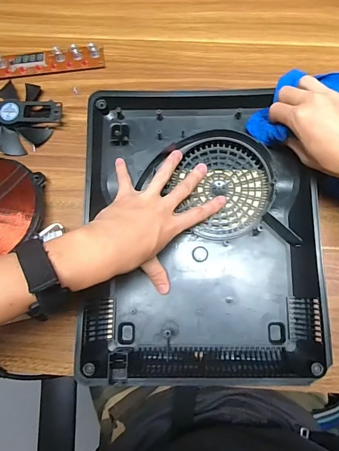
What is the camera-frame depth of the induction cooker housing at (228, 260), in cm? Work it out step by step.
Edge pixels: (201, 91), (201, 384)
Actual size parallel to the image plane ≈ 35.4 cm
Apparent size = 384 - 91 = 293 px
Focal length ≈ 340 px
Distance from the camera = focal length · actual size / apparent size = 340 · 35.4 / 293 = 41.1 cm
